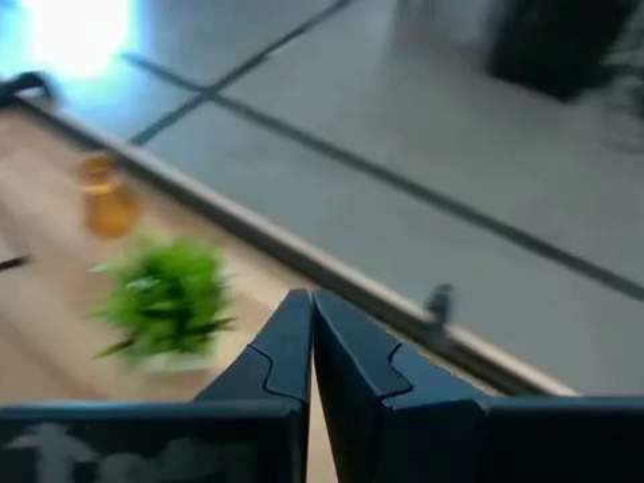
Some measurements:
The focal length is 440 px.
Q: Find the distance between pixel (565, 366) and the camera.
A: The camera is 1521 mm from pixel (565, 366).
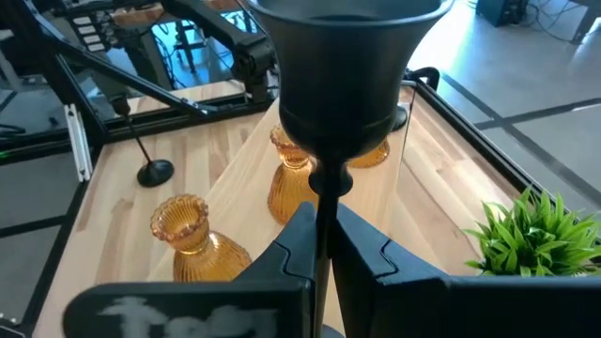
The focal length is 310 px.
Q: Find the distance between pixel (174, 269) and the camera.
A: The camera is 240 mm from pixel (174, 269).
